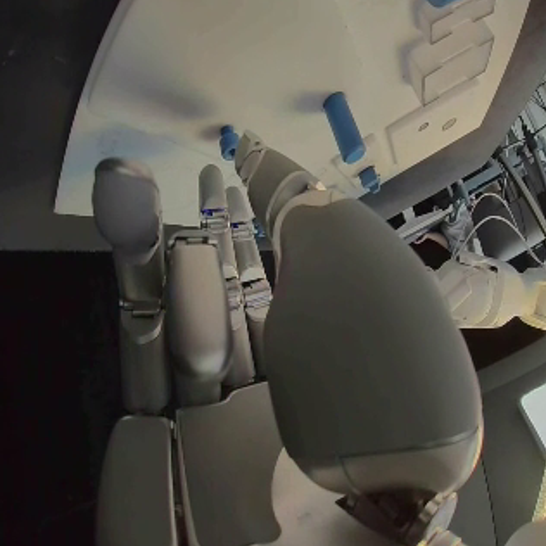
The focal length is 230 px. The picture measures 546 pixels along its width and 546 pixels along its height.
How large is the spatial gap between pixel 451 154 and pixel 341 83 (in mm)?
362

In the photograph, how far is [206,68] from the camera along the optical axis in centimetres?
9.6

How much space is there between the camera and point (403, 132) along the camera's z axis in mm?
203

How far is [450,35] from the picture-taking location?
8.7 cm

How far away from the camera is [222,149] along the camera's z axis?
131 mm

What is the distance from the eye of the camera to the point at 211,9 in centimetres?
7.1

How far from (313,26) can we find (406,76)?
0.332 ft

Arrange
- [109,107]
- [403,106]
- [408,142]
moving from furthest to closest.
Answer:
1. [408,142]
2. [403,106]
3. [109,107]

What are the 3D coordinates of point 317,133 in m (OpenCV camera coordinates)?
(0.036, -0.094, 0.179)

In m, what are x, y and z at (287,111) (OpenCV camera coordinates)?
(0.009, -0.089, 0.144)

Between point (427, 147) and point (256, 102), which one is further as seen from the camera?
point (427, 147)

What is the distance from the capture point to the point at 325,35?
0.096m

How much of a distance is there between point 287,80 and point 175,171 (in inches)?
3.88

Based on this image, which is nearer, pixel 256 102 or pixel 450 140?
pixel 256 102

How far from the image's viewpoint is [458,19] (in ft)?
0.251

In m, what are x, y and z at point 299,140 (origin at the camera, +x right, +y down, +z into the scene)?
(0.022, -0.089, 0.181)

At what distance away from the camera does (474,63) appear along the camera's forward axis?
0.104m

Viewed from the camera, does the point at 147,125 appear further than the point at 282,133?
No

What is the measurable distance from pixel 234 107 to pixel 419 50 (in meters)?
0.134

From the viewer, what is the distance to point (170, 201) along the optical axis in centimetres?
19.4

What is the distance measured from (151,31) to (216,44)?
0.103 ft

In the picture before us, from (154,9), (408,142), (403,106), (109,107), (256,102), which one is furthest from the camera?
(408,142)

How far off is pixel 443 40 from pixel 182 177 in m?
0.206
